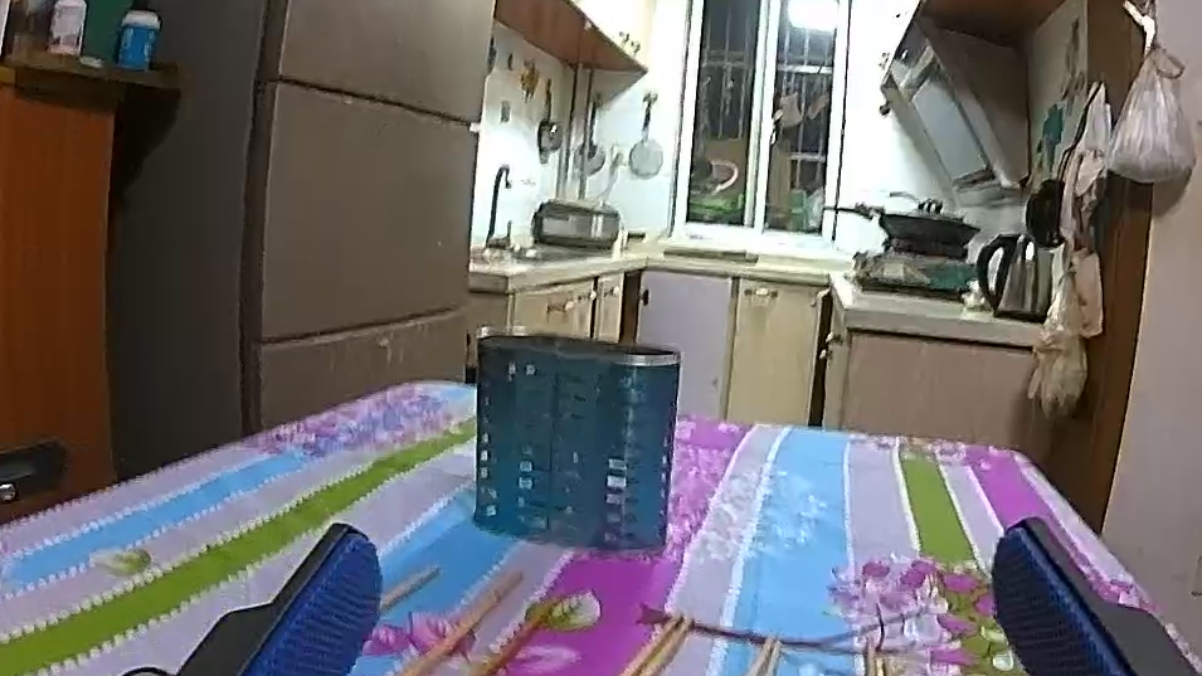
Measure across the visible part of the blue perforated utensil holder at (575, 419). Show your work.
Real span ≈ 14.0 cm
Opposite edges: (477, 433), (671, 451)
Span in the image = sqrt((671 - 477)^2 + (451 - 433)^2) = 195 px
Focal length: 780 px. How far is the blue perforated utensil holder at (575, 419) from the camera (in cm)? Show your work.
Distance = focal length * real span / span in the image = 780 * 14.0 / 195 = 56.0 cm
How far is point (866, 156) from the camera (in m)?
3.567
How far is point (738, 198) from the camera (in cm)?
378.2
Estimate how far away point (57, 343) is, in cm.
80.0
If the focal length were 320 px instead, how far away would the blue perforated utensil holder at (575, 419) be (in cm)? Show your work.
Distance = focal length * real span / span in the image = 320 * 14.0 / 195 = 23.0 cm
